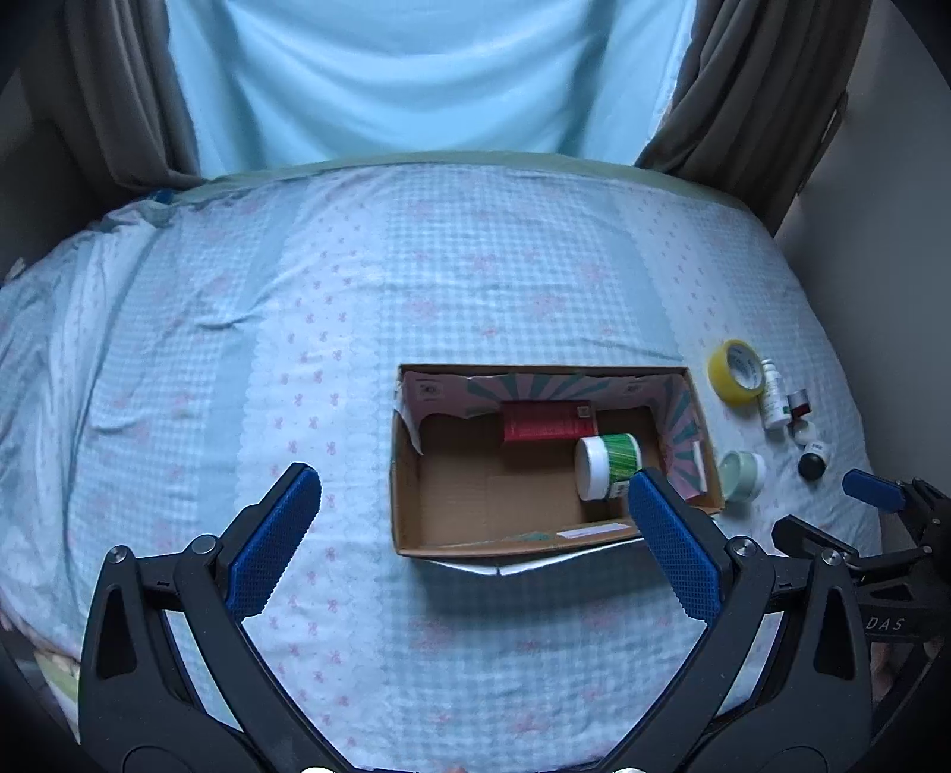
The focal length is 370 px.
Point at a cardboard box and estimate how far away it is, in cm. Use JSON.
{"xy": [470, 495], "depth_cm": 36.6}
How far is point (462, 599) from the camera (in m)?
0.312
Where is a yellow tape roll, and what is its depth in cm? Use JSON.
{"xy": [724, 371], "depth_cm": 43.0}
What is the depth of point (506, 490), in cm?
37.2
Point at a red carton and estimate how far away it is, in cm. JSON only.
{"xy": [526, 420], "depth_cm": 37.4}
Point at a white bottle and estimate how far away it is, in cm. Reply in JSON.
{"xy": [774, 406], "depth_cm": 40.5}
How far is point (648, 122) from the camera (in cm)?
78.1
